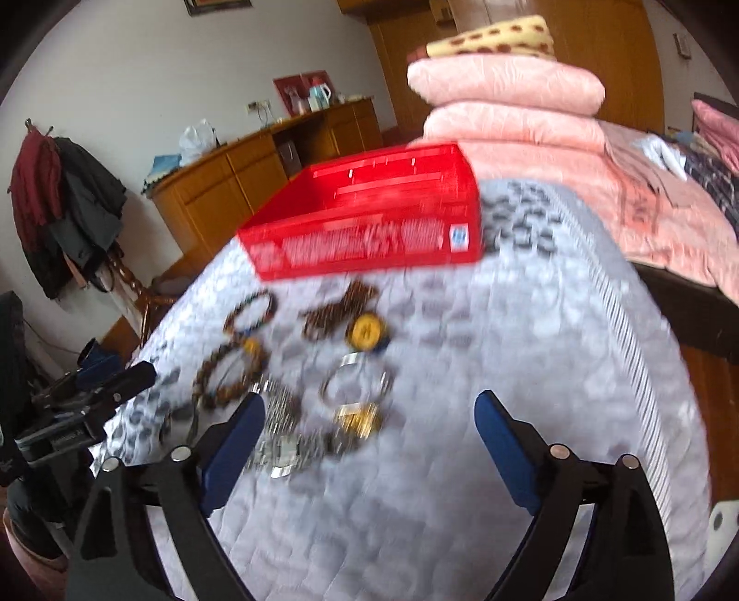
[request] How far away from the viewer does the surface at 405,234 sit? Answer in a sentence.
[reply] The surface at 405,234 lies at roughly 236 mm from the camera.
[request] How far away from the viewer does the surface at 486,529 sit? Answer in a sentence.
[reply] The surface at 486,529 lies at roughly 101 mm from the camera.
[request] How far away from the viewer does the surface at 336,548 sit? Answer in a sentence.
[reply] The surface at 336,548 lies at roughly 111 mm from the camera.
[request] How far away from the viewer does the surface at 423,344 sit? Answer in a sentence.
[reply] The surface at 423,344 lies at roughly 197 mm from the camera.
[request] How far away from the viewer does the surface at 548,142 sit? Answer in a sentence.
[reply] The surface at 548,142 lies at roughly 631 mm from the camera.
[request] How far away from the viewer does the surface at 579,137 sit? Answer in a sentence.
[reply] The surface at 579,137 lies at roughly 557 mm from the camera.
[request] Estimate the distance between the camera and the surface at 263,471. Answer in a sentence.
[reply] The distance from the camera to the surface at 263,471 is 153 mm.
